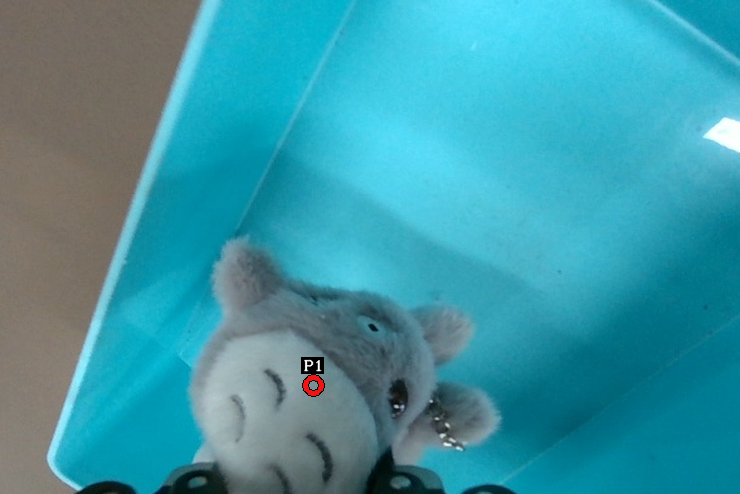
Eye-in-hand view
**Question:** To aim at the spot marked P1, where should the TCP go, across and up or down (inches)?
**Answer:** right by 0.1in, up by 1.5in

